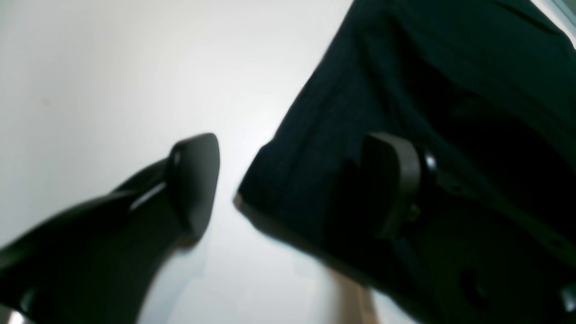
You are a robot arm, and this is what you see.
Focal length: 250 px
- Find the distance between the surface at (57, 23) and the camera. [cm] Just the number.
= 12.5
- What is the true 3D distance from the surface at (165, 86) to the surface at (499, 242)? [cm] Just the number.
= 14.6
- Which is farther out, the surface at (499, 242) or the surface at (288, 60)?
= surface at (288, 60)
- Checking: how far is the surface at (165, 86) from my camera right now? [cm] Just the number.
= 12.7
